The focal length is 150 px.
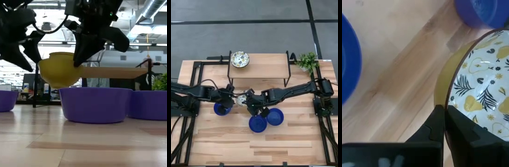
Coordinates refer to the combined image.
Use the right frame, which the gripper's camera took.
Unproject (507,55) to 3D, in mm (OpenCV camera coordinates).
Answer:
(82, -28, 147)

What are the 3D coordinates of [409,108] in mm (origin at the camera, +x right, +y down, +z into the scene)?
(-22, 36, 217)

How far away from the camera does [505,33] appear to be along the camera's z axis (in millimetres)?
123

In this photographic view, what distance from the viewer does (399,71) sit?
0.206 m

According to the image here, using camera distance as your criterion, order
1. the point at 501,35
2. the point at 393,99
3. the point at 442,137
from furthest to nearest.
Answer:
the point at 393,99 > the point at 501,35 > the point at 442,137

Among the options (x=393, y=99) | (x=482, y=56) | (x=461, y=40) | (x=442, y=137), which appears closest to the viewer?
(x=442, y=137)

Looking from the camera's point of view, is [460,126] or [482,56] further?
[482,56]

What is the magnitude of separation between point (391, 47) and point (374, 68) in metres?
0.035

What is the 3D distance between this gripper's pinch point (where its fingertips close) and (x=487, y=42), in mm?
75

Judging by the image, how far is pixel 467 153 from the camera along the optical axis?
6.0 cm

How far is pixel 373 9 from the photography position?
185mm

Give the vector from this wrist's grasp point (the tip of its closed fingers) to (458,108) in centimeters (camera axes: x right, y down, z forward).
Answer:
(2.0, 0.7, 4.7)

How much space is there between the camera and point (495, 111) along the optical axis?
163mm

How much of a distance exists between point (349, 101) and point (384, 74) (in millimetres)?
52

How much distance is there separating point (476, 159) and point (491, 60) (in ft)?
0.409

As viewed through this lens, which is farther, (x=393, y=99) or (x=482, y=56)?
(x=393, y=99)

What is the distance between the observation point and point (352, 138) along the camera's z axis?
0.615 feet

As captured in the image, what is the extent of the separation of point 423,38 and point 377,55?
0.231 ft

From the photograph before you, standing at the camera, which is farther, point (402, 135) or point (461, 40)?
point (461, 40)

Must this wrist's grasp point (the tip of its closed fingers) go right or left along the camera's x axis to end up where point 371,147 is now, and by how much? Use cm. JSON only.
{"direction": "left", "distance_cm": 2.7}

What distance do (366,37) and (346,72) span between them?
48mm

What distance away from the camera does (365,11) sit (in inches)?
7.13

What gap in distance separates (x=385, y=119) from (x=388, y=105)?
19mm

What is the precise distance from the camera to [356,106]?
18.6 centimetres

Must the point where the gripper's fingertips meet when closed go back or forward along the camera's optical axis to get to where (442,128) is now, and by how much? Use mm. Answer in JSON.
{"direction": "back", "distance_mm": 38}

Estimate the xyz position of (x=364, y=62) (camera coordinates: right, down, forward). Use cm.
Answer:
(-7.4, -2.5, 18.6)

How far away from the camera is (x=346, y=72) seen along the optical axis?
0.559 ft
